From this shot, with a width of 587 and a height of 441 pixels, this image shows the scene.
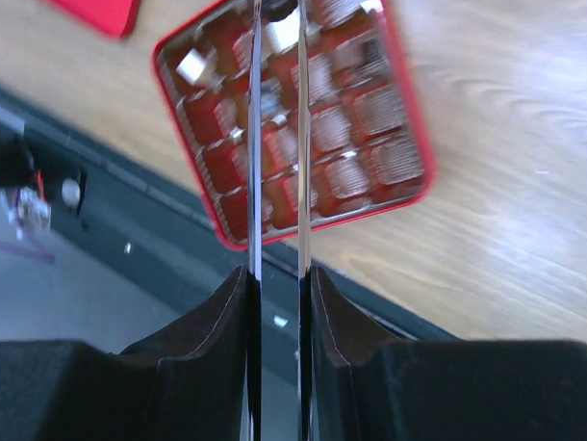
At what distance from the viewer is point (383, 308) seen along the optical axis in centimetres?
35.6

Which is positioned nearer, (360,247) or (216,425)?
(216,425)

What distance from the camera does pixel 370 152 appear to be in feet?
1.012

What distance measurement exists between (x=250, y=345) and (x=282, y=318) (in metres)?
0.288

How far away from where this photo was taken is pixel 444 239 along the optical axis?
313mm

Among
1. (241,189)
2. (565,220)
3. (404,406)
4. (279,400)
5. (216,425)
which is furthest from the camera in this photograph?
(279,400)

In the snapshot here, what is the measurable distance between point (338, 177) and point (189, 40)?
0.537ft

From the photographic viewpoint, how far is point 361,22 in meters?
0.273

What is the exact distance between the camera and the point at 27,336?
2.033ft

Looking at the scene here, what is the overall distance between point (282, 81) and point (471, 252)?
0.688 feet

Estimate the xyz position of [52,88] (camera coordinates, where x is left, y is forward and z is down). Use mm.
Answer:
(281, 438, -154)

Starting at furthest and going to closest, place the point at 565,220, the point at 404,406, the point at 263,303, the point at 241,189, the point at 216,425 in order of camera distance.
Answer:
the point at 263,303, the point at 241,189, the point at 565,220, the point at 216,425, the point at 404,406

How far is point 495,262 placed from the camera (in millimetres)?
302

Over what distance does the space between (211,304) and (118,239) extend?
0.411m

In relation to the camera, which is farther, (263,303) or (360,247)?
(263,303)

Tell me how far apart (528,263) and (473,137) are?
0.108 metres

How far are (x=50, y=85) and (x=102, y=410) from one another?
50.8 cm

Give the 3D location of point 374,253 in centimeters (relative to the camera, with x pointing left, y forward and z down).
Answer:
(-7.3, 34.1, 3.0)

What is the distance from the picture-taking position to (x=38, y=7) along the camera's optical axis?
1.350 feet

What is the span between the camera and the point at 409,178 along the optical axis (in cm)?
30.1

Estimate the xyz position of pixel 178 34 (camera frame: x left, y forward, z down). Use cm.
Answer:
(9.0, 29.7, -14.6)

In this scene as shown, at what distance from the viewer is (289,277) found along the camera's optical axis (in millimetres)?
388

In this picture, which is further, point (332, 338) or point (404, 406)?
point (332, 338)
